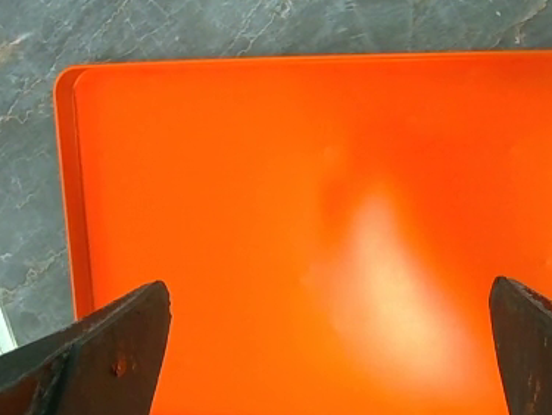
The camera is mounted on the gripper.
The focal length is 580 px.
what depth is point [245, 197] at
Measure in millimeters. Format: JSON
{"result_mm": 291}
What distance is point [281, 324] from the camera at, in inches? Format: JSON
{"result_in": 11.7}
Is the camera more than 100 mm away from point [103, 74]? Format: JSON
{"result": true}
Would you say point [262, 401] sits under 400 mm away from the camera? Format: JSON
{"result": true}
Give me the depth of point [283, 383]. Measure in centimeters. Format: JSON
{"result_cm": 30.1}
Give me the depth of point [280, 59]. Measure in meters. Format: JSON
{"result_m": 0.275}
